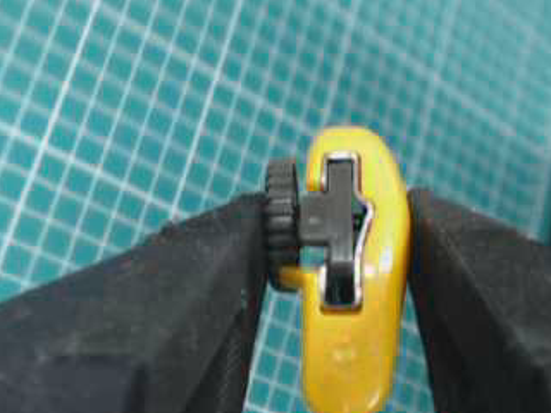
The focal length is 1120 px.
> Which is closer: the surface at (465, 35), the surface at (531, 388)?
the surface at (531, 388)
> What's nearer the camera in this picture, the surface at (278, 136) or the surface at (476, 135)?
the surface at (278, 136)
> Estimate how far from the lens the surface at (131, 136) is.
339 millimetres
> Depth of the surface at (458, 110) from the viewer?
434 millimetres
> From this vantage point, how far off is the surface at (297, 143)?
379 millimetres
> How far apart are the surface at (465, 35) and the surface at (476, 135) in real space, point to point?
40 millimetres
